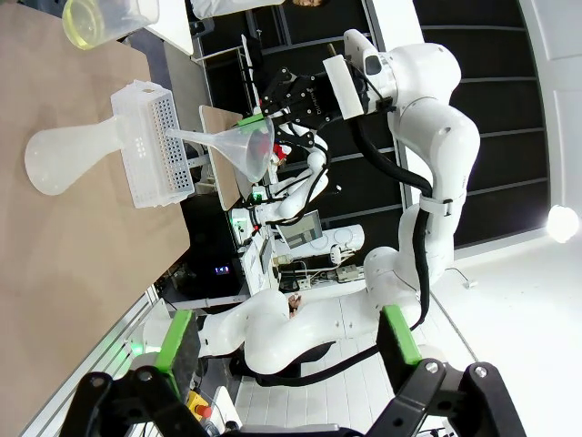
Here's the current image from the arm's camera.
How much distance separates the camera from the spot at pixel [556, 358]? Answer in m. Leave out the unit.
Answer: 2.21
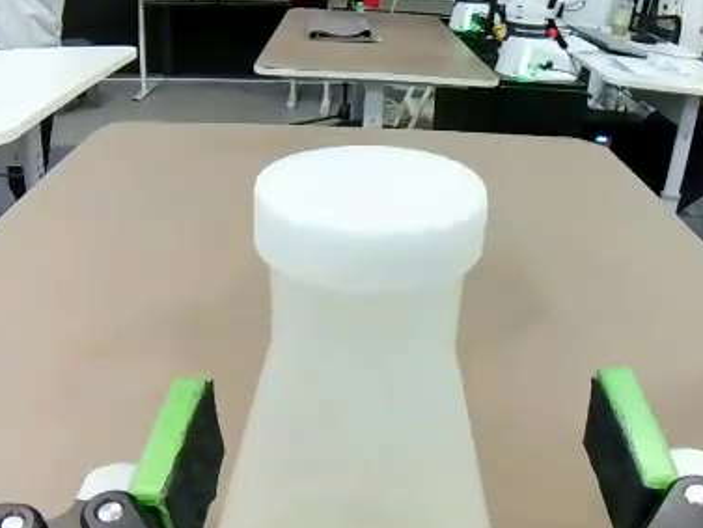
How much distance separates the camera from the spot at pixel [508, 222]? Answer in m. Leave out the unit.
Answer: 0.54
